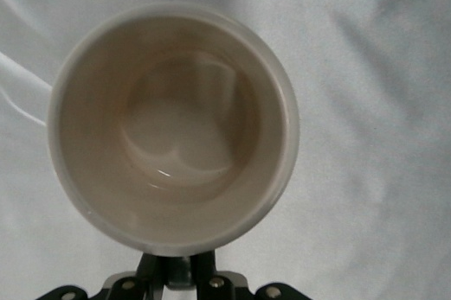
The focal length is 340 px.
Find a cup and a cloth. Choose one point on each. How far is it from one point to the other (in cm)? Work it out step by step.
Cup: at (172, 124), depth ≈ 20.5 cm
Cloth: at (365, 10), depth ≈ 21.2 cm
Gap across the image ≈ 14.2 cm
Depth gap = 21.2 - 20.5 = 0.7 cm
Straight-line distance = √(gap across the image² + depth gap²) = √(14.2² + 0.7²) = 14.2 cm
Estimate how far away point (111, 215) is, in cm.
13.7
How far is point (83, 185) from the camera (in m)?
0.138
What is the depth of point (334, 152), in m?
0.224
